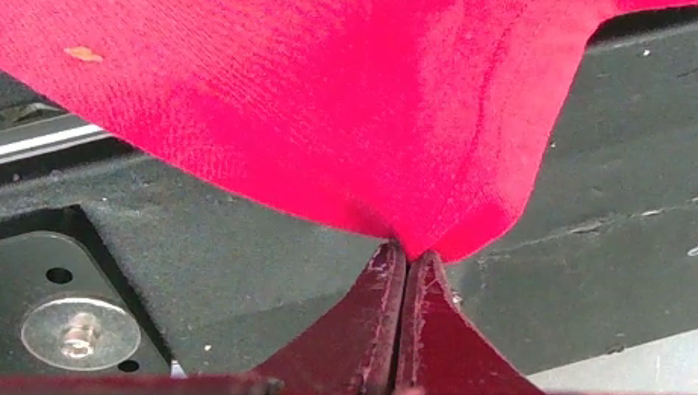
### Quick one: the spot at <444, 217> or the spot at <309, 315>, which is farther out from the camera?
the spot at <309, 315>

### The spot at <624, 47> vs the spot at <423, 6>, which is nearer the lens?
the spot at <423, 6>

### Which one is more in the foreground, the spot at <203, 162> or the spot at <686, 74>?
the spot at <203, 162>

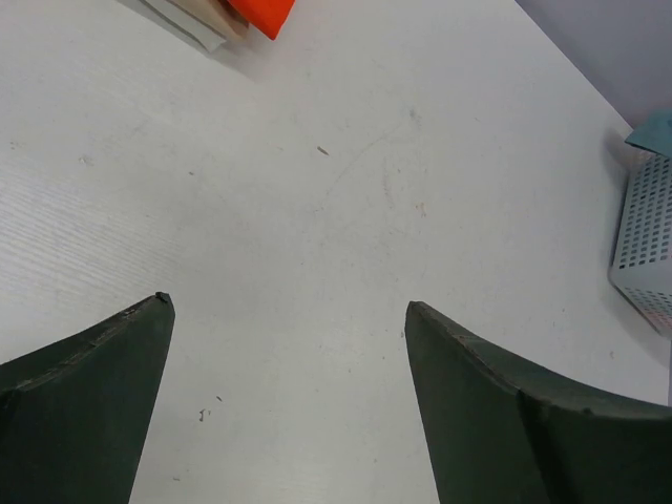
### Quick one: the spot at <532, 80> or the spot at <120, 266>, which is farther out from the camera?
the spot at <532, 80>

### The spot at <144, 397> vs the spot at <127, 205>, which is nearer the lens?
the spot at <144, 397>

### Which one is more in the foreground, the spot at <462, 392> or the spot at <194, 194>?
the spot at <462, 392>

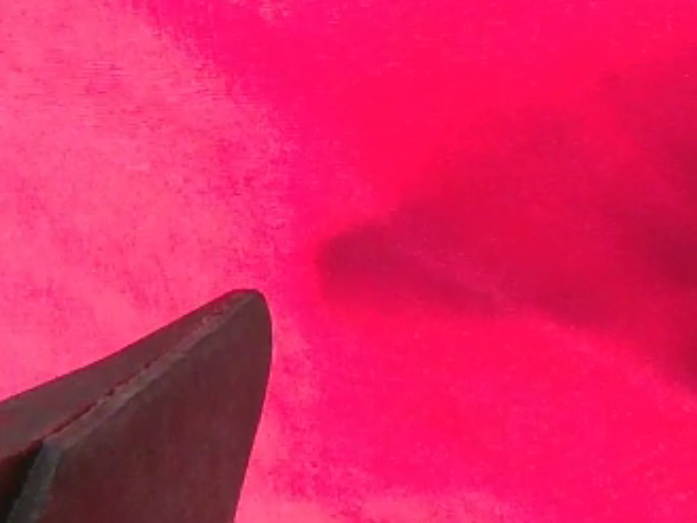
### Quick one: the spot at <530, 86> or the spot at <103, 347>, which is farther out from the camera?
the spot at <103, 347>

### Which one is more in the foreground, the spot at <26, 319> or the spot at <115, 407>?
the spot at <115, 407>

